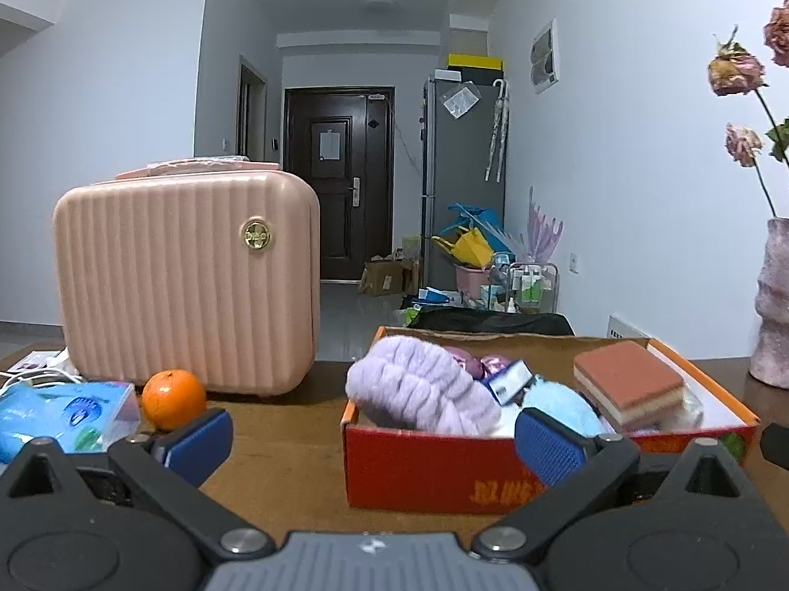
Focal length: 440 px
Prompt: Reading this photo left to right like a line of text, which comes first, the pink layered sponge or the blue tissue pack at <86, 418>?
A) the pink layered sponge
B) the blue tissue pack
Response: B

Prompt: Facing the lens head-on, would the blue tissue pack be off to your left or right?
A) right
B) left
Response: A

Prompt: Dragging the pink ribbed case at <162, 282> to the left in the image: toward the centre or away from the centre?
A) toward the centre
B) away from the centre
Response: B

